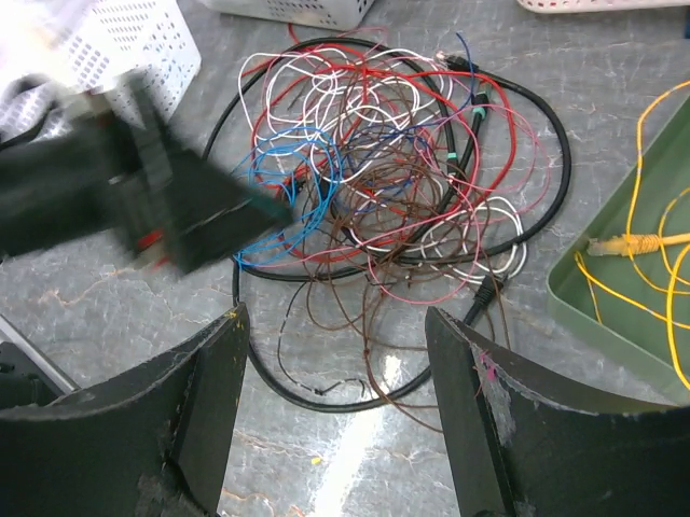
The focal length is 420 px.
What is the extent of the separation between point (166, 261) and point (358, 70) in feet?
1.10

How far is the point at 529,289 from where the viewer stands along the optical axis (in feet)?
1.02

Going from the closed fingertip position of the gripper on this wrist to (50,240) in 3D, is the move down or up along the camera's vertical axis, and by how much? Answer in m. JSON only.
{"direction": "up", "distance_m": 0.030}

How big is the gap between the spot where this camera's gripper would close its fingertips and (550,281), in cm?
17.2

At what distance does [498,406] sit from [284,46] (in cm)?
54.6

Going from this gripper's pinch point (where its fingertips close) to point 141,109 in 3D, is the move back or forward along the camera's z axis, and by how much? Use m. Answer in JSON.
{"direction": "forward", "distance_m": 0.041}

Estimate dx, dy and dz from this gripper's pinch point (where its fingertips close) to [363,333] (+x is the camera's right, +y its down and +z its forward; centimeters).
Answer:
(1.9, 4.0, 19.5)

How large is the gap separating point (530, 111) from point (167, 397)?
38.0 cm

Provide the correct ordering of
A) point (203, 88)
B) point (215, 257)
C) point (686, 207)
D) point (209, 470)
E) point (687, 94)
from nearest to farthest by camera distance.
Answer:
1. point (209, 470)
2. point (215, 257)
3. point (686, 207)
4. point (687, 94)
5. point (203, 88)

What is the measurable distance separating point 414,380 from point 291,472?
0.402 ft

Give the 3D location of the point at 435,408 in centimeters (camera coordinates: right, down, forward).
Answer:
(6.7, 10.9, 30.8)

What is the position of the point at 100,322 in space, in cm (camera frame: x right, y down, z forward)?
(-27.5, 7.2, 47.4)

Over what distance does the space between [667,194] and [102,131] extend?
0.36 m

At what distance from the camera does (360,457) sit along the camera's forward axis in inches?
12.39

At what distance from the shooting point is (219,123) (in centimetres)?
51.2

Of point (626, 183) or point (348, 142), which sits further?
point (348, 142)

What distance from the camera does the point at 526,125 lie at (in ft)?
1.19

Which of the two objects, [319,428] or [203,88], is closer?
[319,428]

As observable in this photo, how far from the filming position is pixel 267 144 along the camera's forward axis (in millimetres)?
472

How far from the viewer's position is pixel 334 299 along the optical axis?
0.37 m

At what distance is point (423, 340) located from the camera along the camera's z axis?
328 mm

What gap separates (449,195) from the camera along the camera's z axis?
35.0 centimetres

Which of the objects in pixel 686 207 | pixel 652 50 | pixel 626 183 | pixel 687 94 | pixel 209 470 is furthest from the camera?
pixel 652 50

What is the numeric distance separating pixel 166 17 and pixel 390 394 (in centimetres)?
48.5

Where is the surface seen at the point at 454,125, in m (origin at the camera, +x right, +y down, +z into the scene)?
(0.103, -0.124, 0.389)

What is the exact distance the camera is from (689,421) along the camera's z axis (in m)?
0.04

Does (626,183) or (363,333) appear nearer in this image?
(626,183)
